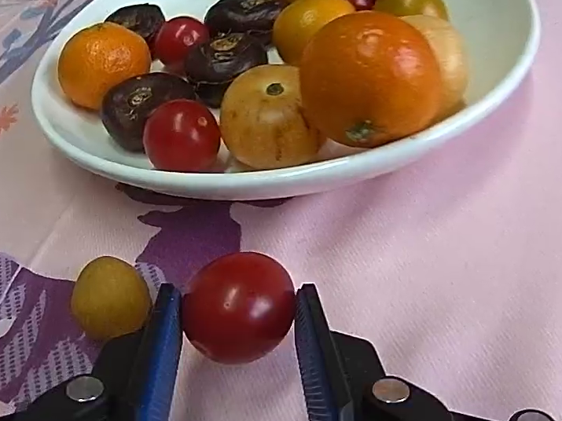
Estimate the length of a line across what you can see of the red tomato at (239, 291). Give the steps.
Actual span ≈ 2.9 cm
Endpoints: (236, 364), (241, 252)
Span in pixels = √((241 − 236)² + (364 − 252)²) = 112 px
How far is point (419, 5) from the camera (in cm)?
18.8
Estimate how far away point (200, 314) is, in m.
0.114
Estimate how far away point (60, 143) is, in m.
0.180
